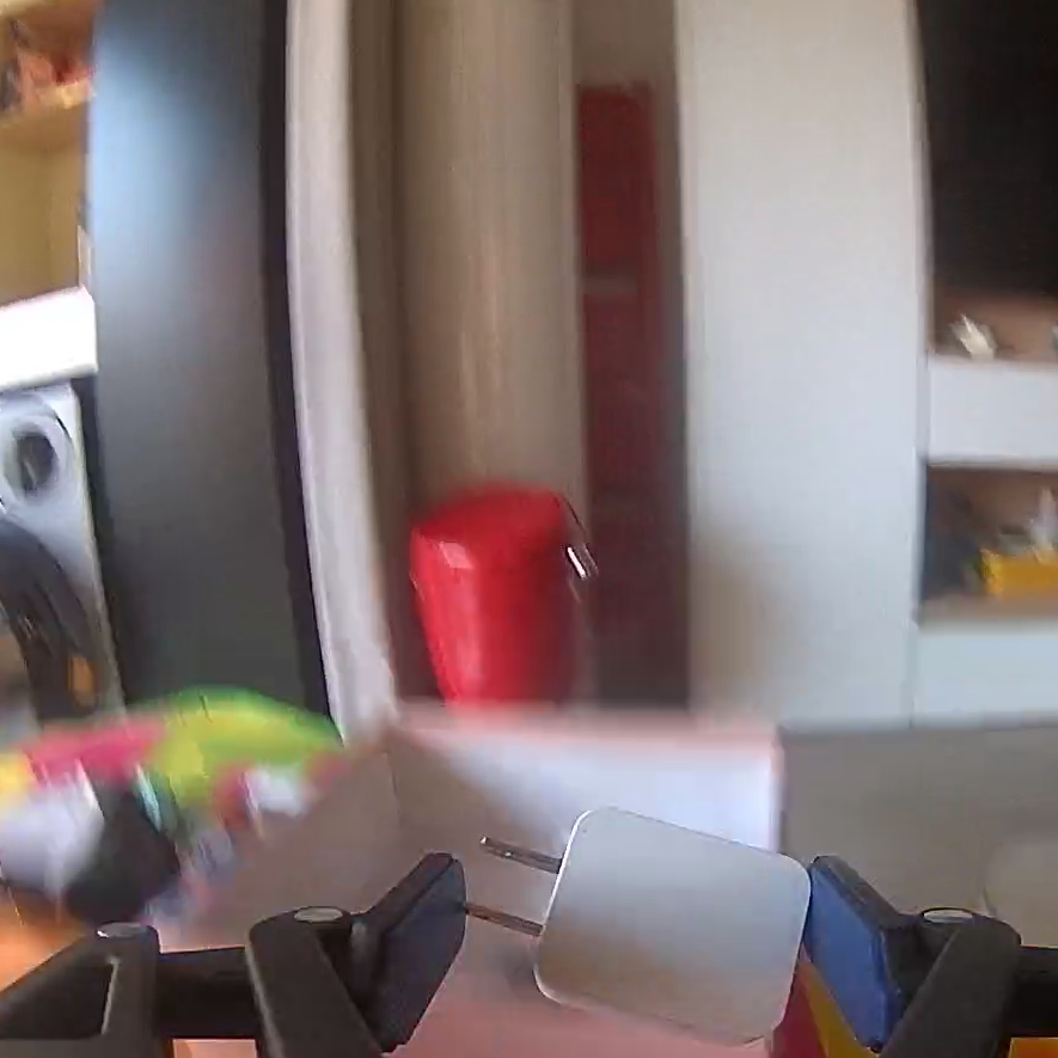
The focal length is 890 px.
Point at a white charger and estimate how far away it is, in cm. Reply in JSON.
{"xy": [673, 943], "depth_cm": 13.2}
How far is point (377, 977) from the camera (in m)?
0.096
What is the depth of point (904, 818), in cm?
152.6
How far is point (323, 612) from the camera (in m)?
1.275
